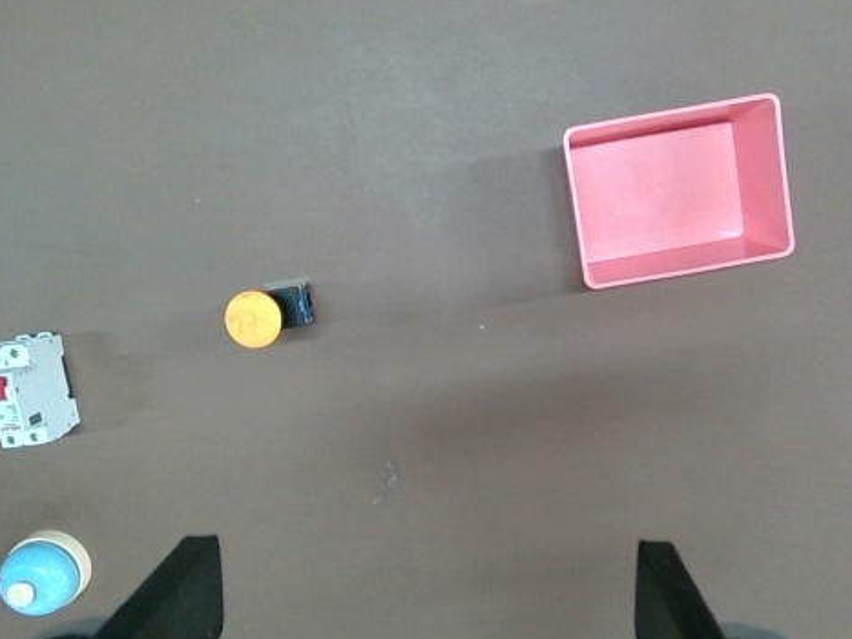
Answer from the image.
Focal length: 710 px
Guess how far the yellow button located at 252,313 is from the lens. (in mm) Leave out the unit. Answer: 467
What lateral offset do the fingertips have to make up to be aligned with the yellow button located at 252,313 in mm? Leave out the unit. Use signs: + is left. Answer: 138
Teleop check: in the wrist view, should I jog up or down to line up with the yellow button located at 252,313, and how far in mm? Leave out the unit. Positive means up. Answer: 17
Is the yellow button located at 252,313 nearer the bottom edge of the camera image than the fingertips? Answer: no
